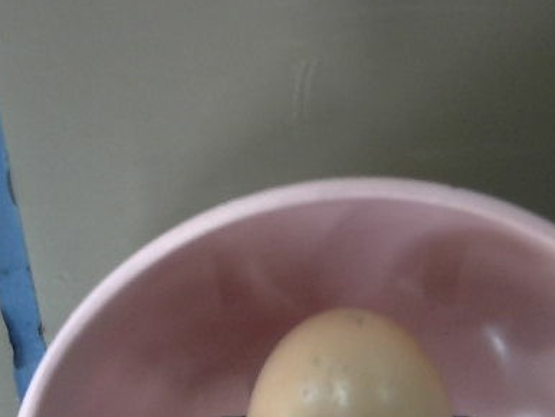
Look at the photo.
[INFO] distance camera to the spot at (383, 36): 160 mm
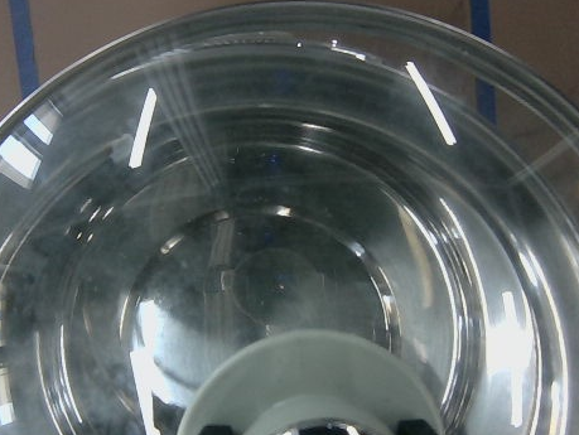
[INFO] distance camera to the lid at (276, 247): 249 mm
